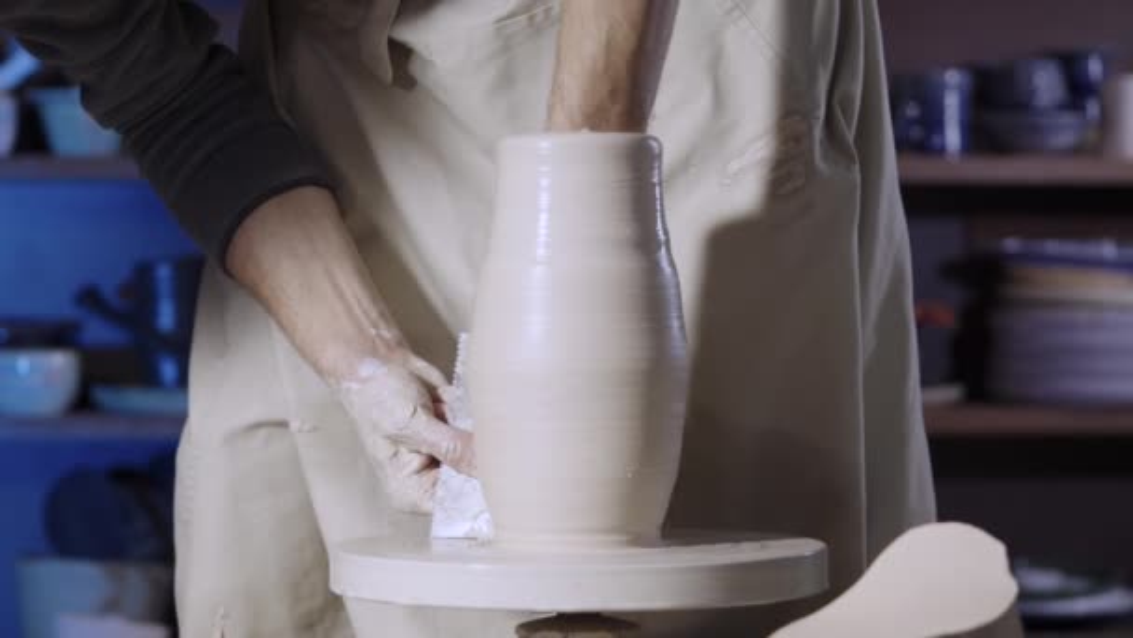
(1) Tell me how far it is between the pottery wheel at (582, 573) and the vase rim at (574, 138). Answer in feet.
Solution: 1.0 feet
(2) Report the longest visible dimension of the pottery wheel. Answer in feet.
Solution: 1.0 feet
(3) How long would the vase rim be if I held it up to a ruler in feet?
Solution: 0.4 feet
